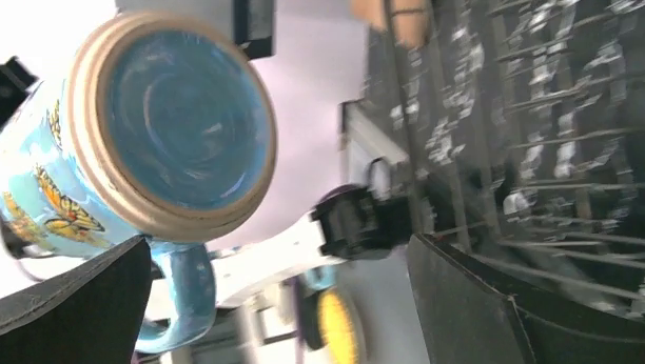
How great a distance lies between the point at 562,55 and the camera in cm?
37.1

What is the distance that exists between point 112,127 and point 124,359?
0.069 meters

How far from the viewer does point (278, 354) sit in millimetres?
2385

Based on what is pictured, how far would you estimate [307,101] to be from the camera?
82.6 centimetres

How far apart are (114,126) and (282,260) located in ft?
1.505

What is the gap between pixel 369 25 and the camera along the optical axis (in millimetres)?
708

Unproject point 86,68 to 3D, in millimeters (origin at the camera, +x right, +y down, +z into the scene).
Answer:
(-72, -35, 133)

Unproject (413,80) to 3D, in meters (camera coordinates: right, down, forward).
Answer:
(0.116, -0.132, 0.600)

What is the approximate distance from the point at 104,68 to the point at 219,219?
0.062 m

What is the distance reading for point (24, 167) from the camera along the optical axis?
15.8 centimetres

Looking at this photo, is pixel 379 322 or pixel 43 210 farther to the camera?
pixel 379 322

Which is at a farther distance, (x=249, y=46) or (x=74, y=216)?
(x=249, y=46)

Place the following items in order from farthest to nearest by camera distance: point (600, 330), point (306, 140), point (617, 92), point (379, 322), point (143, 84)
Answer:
1. point (306, 140)
2. point (379, 322)
3. point (617, 92)
4. point (143, 84)
5. point (600, 330)

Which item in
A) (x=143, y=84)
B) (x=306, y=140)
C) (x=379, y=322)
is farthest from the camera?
(x=306, y=140)

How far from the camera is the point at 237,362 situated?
102.28 inches

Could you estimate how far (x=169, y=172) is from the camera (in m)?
0.153

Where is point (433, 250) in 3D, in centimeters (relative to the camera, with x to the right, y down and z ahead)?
(3.0, 1.9, 12.6)

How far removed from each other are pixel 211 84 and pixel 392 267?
59.1 centimetres

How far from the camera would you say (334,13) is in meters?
0.759

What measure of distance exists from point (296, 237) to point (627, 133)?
366 millimetres

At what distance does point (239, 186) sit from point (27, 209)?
0.084 meters

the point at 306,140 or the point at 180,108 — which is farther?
the point at 306,140

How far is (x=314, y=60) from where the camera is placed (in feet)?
2.595
